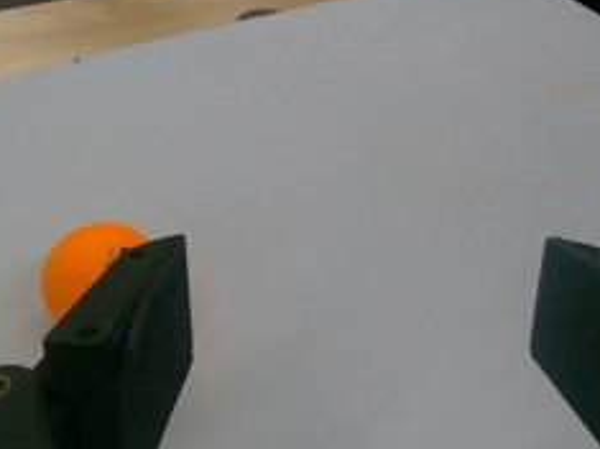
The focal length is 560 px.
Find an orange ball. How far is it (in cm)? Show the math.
Location: (85, 264)
Edge pixels: (42, 294), (120, 225)
Span in the image = √((120 - 42)² + (294 - 225)²) = 104 px
Physical span ≈ 3.2 cm
Distance from the camera = focal length × physical span / span in the image = 560 × 3.2 / 104 = 17.2 cm
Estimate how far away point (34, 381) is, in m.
0.070
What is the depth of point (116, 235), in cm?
17.5
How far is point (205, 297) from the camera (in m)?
0.213
